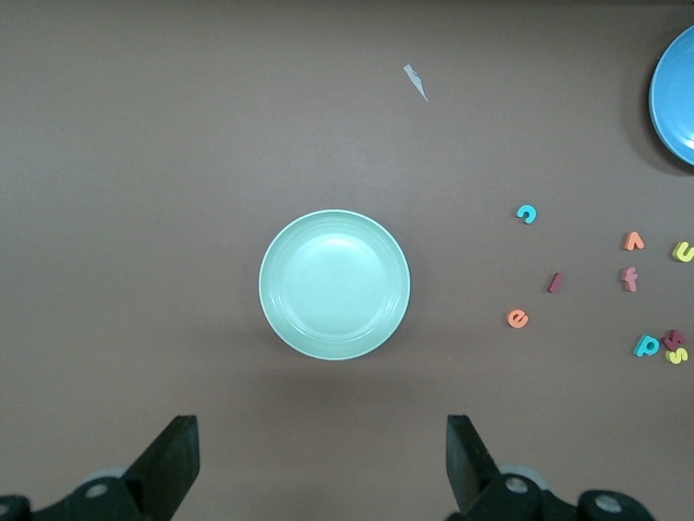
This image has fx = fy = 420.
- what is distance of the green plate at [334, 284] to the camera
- ~56.5 centimetres
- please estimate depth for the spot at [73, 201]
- ~56.2 centimetres
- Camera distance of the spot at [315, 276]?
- ~56.4 centimetres
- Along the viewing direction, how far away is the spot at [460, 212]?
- ~56.8 centimetres
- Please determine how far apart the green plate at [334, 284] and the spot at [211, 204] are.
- ~19.7 centimetres
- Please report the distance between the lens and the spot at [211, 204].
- ~56.4 centimetres
